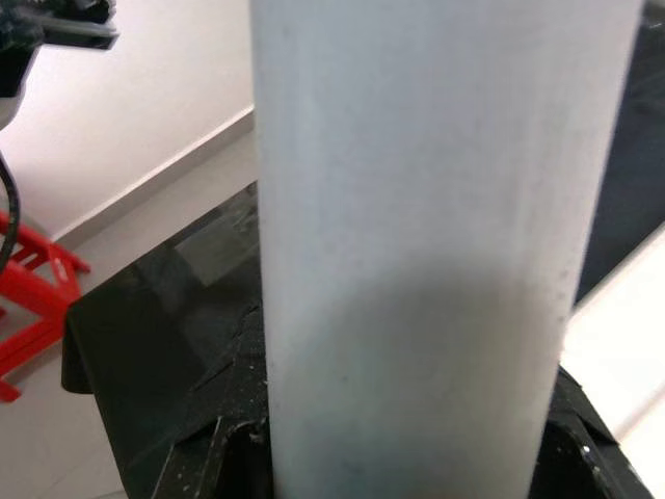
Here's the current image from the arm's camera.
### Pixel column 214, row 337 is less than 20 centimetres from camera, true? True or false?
False

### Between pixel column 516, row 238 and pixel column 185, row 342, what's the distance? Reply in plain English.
The distance of pixel column 516, row 238 from pixel column 185, row 342 is about 30 centimetres.

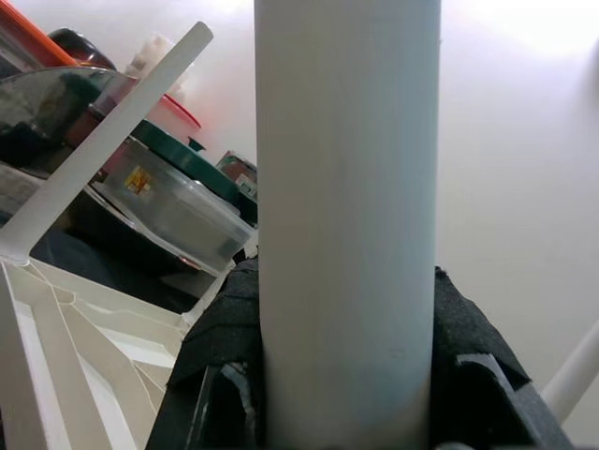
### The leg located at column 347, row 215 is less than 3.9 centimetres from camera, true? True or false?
False

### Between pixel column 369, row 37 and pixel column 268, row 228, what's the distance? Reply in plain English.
The distance of pixel column 369, row 37 from pixel column 268, row 228 is about 3 centimetres.

